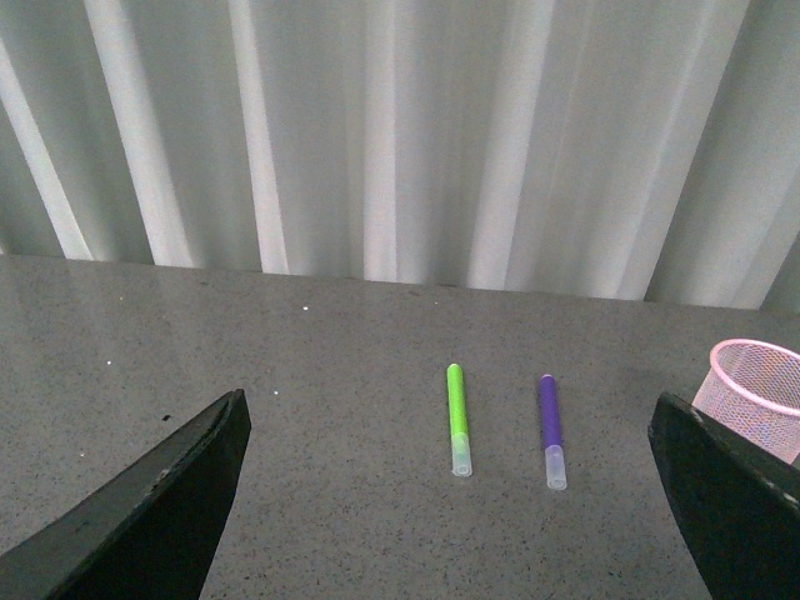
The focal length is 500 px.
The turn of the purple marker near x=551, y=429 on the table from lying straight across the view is 80°.
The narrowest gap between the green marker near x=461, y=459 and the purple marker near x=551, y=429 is 64mm.
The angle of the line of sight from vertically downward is 60°.
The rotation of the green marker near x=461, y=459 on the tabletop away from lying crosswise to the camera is 88°.
